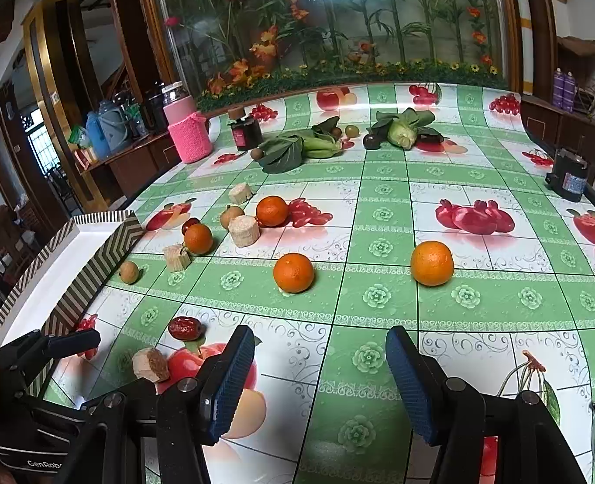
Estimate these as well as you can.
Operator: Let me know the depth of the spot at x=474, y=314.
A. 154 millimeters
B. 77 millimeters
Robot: A
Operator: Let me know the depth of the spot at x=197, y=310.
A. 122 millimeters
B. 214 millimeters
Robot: B
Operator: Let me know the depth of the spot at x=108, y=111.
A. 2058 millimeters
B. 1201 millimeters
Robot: B
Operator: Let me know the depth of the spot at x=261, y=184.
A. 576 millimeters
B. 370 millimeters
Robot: B
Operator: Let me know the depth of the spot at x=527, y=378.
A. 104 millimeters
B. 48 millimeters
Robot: A
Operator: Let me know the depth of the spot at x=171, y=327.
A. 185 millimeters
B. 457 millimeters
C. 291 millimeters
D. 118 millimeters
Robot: A
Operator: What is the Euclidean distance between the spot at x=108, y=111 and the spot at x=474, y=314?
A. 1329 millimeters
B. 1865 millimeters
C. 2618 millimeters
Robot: B
